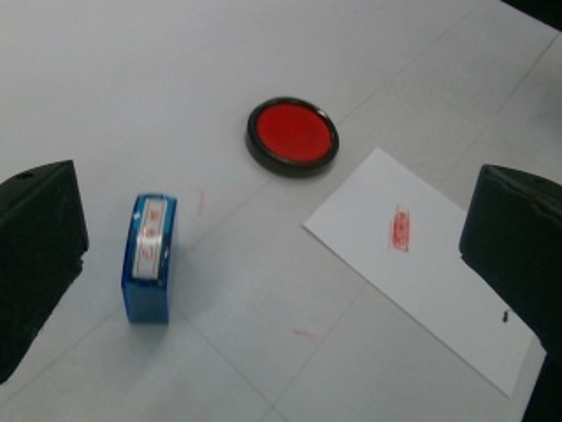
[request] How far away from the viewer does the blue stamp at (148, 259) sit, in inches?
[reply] 6.3 in
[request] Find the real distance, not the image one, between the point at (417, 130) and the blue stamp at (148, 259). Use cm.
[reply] 25.8 cm
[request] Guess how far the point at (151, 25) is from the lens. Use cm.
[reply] 32.4 cm
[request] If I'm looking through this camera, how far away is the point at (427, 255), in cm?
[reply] 26.5 cm
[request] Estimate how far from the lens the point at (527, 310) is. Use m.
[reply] 0.076 m
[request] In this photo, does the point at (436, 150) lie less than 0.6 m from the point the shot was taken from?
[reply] yes
